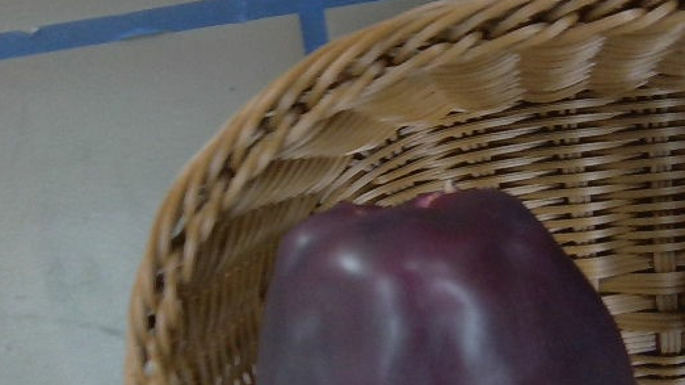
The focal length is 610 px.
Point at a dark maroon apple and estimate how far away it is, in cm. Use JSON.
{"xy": [444, 362], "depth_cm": 12.0}
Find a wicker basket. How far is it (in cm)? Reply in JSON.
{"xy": [637, 101], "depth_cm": 22.9}
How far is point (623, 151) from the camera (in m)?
0.232
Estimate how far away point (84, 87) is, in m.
0.240
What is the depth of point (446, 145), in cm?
23.2
